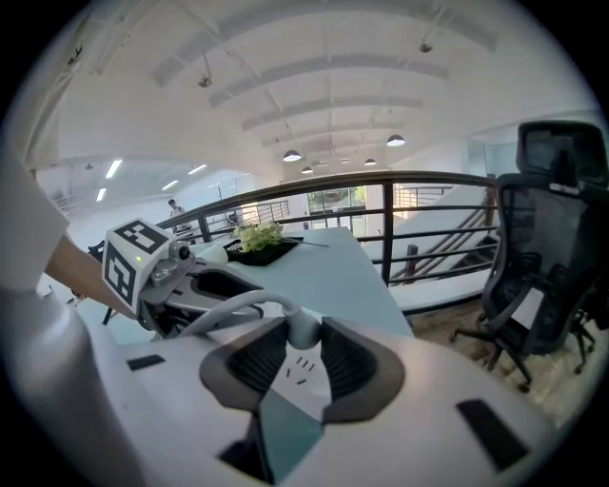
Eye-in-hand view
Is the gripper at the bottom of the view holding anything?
No, its jaws are open and nothing is clearly held between them.
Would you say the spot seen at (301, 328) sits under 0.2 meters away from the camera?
yes
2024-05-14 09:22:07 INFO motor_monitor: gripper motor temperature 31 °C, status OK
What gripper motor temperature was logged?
31 °C
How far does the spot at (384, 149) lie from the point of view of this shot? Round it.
approximately 5.6 meters
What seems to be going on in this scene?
Someone seems to be using hand-held grippers at a table with a plant on it, though the exact task isn't clear.
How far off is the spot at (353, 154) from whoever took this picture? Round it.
approximately 5.9 meters
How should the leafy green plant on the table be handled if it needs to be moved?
Gently, without crushing the leaves
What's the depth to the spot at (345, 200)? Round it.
approximately 7.5 meters
